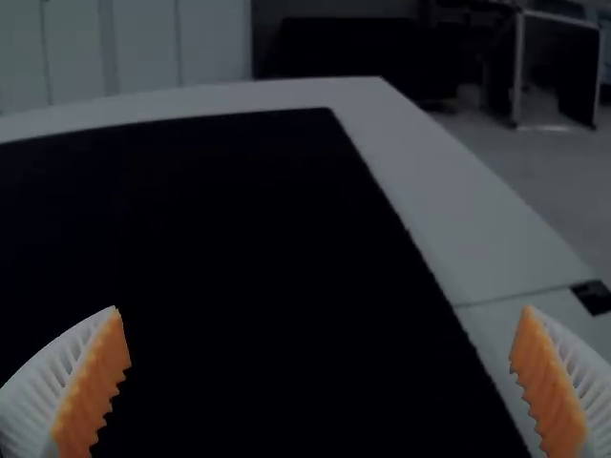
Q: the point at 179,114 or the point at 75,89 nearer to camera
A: point at 179,114
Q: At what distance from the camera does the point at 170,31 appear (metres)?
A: 3.21
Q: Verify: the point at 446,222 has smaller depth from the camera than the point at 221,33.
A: Yes.
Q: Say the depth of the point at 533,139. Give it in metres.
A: 3.30
